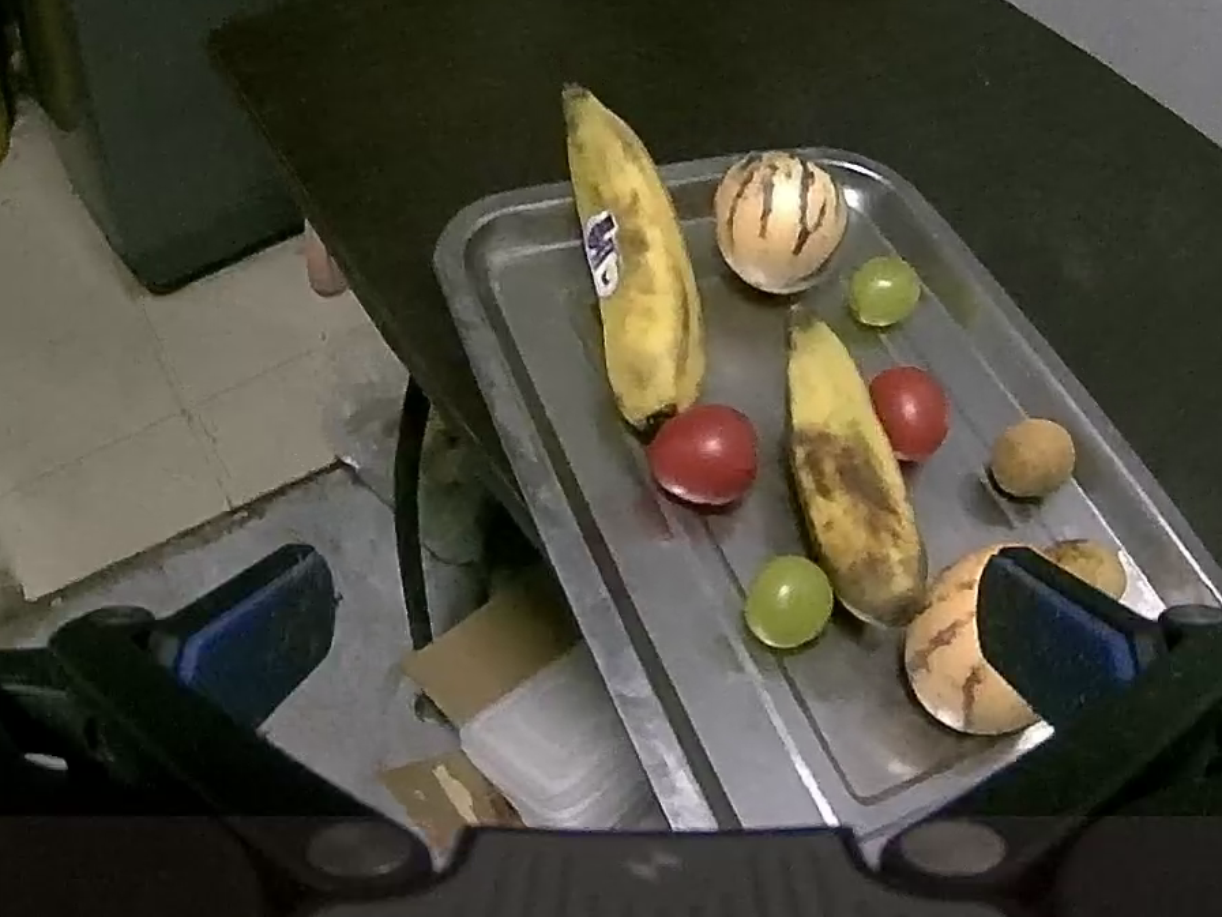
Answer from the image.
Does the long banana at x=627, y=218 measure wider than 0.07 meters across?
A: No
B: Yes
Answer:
A
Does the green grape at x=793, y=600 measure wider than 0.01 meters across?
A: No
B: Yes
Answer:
B
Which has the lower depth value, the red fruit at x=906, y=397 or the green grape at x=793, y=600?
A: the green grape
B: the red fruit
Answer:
A
